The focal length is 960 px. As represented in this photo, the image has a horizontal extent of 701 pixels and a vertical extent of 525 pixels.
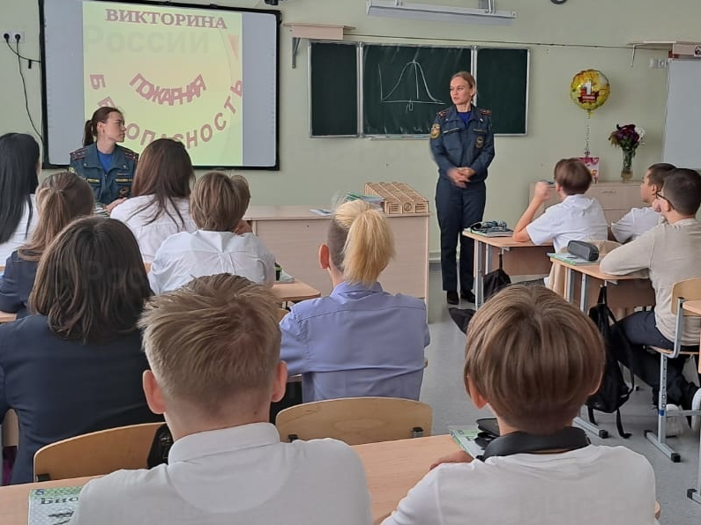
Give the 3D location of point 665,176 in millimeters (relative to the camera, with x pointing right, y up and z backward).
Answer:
(1643, 449, -4890)

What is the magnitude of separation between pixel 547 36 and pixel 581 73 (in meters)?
0.49

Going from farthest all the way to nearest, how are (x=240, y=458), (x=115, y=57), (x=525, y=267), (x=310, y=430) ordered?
(x=115, y=57), (x=525, y=267), (x=310, y=430), (x=240, y=458)

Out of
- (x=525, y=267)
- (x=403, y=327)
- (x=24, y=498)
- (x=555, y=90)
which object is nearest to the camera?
(x=24, y=498)

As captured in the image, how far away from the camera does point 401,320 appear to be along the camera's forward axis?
119 inches

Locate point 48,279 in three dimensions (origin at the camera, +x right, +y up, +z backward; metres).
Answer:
(-0.75, -0.04, -2.46)

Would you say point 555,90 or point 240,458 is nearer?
point 240,458

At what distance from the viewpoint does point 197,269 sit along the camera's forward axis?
379 centimetres

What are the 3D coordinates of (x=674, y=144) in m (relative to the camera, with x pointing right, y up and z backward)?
(3.23, 1.17, -9.31)

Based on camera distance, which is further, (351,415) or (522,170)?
(522,170)

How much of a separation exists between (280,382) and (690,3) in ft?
28.9

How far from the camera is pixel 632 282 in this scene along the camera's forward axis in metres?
4.99

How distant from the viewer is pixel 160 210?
14.4ft

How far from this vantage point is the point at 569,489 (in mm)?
1507

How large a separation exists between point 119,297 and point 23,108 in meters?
5.42

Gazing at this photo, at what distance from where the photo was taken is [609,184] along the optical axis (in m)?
9.03

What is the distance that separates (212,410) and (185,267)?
91.0 inches

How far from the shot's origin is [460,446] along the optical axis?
194cm

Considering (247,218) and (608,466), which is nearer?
(608,466)

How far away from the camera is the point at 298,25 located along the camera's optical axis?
7.99 meters

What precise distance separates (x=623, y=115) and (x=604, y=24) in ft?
2.95

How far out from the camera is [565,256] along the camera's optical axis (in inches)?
197

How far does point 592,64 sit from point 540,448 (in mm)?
8005
